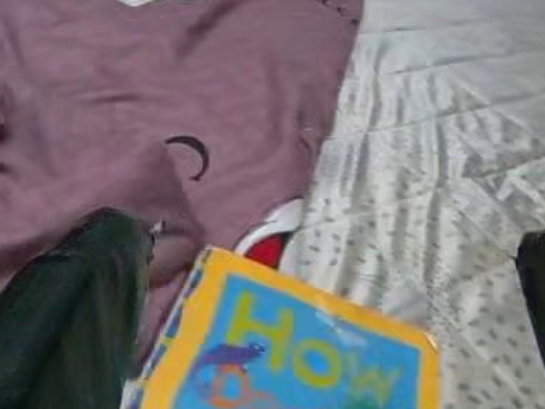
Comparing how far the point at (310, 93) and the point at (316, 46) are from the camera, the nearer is the point at (310, 93).
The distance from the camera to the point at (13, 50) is 0.498 m.
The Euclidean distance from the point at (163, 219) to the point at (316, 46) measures 0.349 m.
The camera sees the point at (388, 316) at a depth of 0.372 m.
